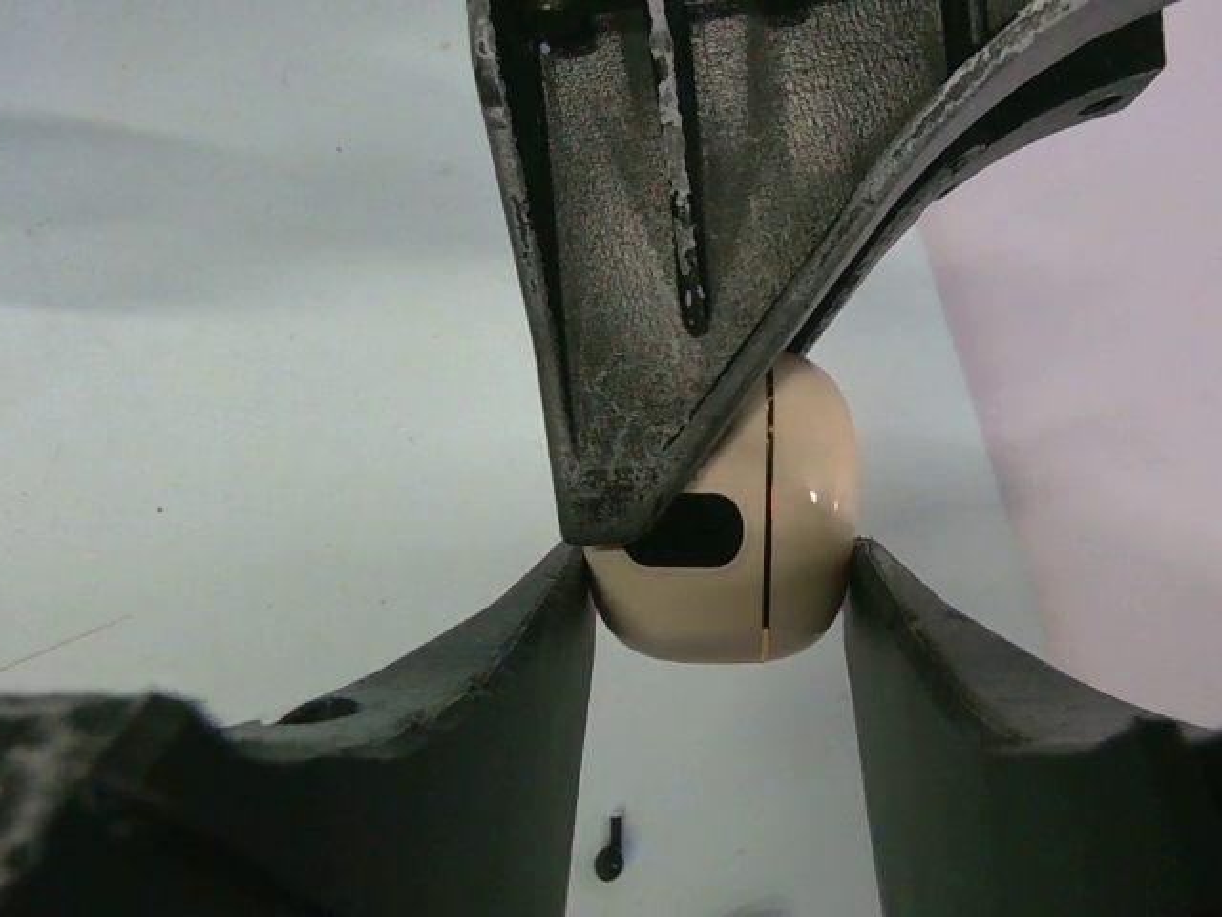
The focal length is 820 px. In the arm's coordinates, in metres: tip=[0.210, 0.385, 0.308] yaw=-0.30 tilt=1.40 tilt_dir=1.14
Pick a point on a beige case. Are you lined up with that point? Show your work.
Beige case: pixel (720, 591)
Where the gripper would land if lowered straight down: (721, 556)
Gap right in the picture: about -0.010 m
Gap up in the picture: about -0.011 m
Picture right, in the arm's axes = (cos(yaw), sin(yaw)) = (cos(-0.30), sin(-0.30)) = (0.955, -0.296)
Picture up, in the arm's axes = (-sin(yaw), cos(yaw)) = (0.296, 0.955)
Move = gap right * picture right + gap up * picture up = -0.010 * (0.955, -0.296) + (-0.011) * (0.296, 0.955) = (-0.013, -0.008) m
Goal = tip + move = (0.210, 0.385) + (-0.013, -0.008) = (0.197, 0.377) m
Distance to move = sqrt((-0.013)^2 + (-0.008)^2) = 0.015 m
Lined up (within 0.02 m)? 0.015 < 0.02, so yes
